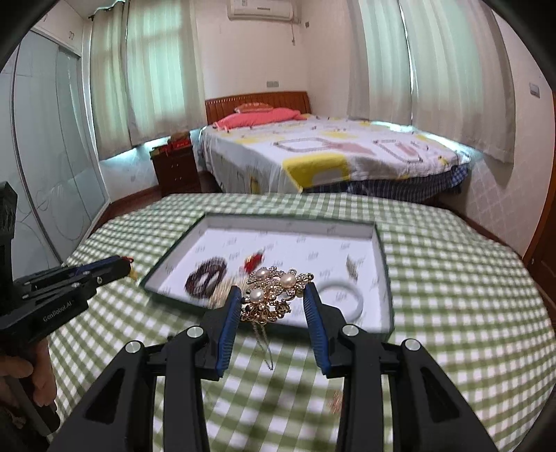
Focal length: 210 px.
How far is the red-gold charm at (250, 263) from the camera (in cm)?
32.8
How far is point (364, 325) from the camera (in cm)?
21.6
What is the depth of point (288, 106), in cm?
236.5
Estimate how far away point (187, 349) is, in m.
0.063
